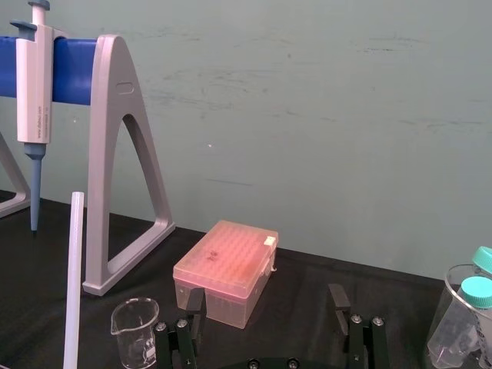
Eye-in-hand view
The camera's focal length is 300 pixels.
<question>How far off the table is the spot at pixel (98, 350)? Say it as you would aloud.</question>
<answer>zero centimetres</answer>
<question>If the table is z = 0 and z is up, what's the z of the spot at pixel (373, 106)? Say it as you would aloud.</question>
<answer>eighteen centimetres</answer>
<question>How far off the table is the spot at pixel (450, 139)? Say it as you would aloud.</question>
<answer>fourteen centimetres</answer>
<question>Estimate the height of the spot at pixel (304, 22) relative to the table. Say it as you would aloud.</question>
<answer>thirty-three centimetres</answer>
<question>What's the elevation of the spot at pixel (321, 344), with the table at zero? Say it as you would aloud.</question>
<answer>zero centimetres</answer>
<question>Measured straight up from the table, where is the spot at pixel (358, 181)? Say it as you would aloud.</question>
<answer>three centimetres</answer>
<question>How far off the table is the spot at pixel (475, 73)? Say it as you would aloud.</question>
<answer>twenty-five centimetres</answer>
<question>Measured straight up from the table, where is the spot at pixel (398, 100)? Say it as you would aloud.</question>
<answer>twenty centimetres</answer>
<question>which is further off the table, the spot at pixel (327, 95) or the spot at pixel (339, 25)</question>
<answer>the spot at pixel (339, 25)</answer>
